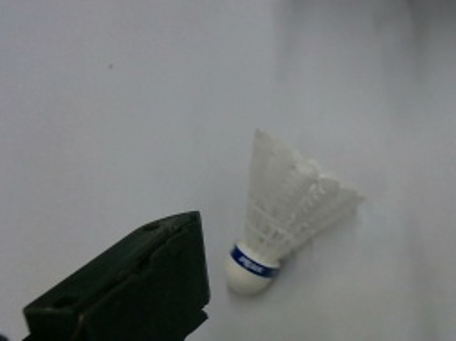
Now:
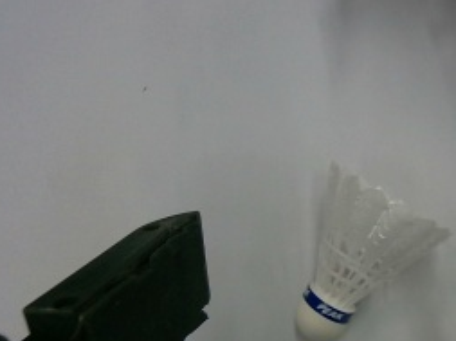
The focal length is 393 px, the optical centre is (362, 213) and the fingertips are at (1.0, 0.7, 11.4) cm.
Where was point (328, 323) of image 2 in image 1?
[251, 276]
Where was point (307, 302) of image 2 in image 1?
[233, 256]
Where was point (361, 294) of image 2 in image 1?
[283, 251]
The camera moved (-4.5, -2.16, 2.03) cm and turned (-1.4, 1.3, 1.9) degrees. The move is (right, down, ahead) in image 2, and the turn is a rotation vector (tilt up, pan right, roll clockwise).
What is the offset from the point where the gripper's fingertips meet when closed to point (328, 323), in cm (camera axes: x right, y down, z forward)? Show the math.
Same point in image 1: (251, 276)
Lens distortion: small
Corrected for the turn = (251, 276) rotated by (1.4, -1.3, -1.9) degrees = (244, 270)
Shift in x = 244 − 328 = -84 px
Pixels from centre = 244 − 362 = -118 px
Depth = (focal length × move right − pixels from centre × move ahead) / shift = (393 × (-4.5) − (-118) × 2.03) / (-84) = (-1768.5 − (-239.54)) / (-84) = -1528.96 / (-84) = 18.2 cm
Right of the camera = (x − centre x) × depth / focal length = (328 − 362) × 18.2 / 393 = -1.6 cm
Down from the camera = (y − centre y) × depth / focal length = (323 − 213) × 18.2 / 393 = 5.1 cm
From the fingertips = (right, down, depth) − fingertips = (-1.6, 5.1, 18.2) − (1.0, 0.7, 11.4) = (-2.6, 4.4, 6.8) cm
Between the fingers? no
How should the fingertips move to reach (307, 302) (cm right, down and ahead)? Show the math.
Same point in image 1: (233, 256)
Lens distortion: small
Corrected for the turn = (233, 256) rotated by (1.4, -1.3, -1.9) degrees = (225, 251)
Shift in x = 225 − 307 = -82 px
Pixels from centre = 225 − 362 = -137 px
Depth = (focal length × move right − pixels from centre × move ahead) / shift = (393 × (-4.5) − (-137) × 2.03) / (-82) = (-1768.5 − (-278.11)) / (-82) = -1490.39 / (-82) = 18.2 cm
Right of the camera = (x − centre x) × depth / focal length = (307 − 362) × 18.2 / 393 = -2.5 cm
Down from the camera = (y − centre y) × depth / focal length = (302 − 213) × 18.2 / 393 = 4.1 cm
From the fingertips = (right, down, depth) − fingertips = (-2.5, 4.1, 18.2) − (1.0, 0.7, 11.4) = (-3.5, 3.4, 6.8) cm
Between the fingers? no
